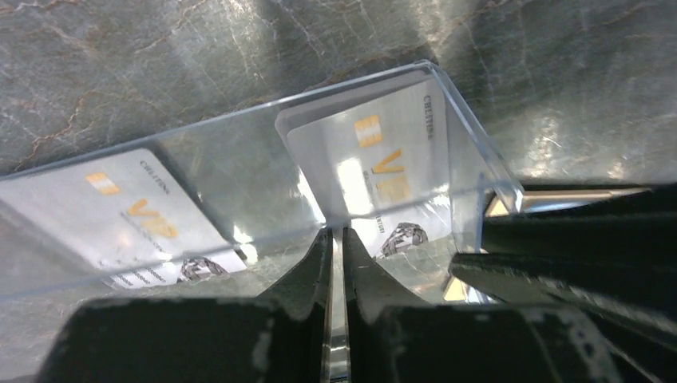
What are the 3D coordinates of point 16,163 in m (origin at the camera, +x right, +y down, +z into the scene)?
(-0.130, -0.012, 0.135)

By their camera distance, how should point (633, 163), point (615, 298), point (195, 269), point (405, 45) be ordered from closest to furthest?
point (615, 298) < point (405, 45) < point (633, 163) < point (195, 269)

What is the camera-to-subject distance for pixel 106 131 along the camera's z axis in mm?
128

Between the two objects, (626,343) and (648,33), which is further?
(648,33)

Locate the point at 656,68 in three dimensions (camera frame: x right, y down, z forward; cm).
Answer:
(11.5, -4.6, 12.7)

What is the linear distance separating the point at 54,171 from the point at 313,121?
107 millimetres

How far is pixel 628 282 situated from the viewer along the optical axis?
8.5 cm

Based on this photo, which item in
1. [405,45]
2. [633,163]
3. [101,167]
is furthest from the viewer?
[633,163]

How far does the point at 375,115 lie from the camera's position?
0.429 ft

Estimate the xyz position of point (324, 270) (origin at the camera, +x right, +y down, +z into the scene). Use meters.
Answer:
(-0.006, 0.022, 0.096)

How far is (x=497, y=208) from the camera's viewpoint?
0.562 ft

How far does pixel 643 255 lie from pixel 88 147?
0.622 feet

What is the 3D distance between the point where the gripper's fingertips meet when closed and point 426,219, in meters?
0.050

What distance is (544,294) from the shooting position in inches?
4.18

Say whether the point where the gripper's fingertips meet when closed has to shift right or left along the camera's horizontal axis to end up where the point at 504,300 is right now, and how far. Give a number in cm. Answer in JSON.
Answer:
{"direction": "right", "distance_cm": 6.1}

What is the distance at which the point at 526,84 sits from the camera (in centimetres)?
12.7

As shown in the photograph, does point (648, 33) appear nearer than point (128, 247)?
Yes

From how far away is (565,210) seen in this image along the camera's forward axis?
0.113m

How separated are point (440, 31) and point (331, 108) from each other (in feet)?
0.146

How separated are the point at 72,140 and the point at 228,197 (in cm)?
6.2

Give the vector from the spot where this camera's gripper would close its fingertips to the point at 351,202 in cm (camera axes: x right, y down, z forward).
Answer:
(0.6, -1.4, 1.2)

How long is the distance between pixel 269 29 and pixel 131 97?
0.055 m

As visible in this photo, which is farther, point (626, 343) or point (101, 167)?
point (101, 167)

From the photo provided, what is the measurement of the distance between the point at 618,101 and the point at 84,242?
24.9 centimetres

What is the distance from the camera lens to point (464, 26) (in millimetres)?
111

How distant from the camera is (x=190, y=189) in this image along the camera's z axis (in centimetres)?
15.1

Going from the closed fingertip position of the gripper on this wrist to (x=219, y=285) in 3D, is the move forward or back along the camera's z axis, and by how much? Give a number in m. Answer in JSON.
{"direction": "forward", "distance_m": 0.059}
